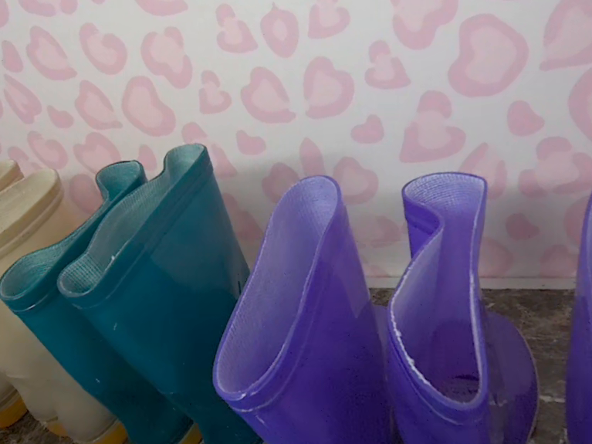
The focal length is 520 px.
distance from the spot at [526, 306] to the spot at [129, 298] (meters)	0.432
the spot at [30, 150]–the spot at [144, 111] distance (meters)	0.215
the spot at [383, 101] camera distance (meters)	0.556
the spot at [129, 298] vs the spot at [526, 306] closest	spot at [129, 298]
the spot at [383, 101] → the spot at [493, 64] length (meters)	0.111
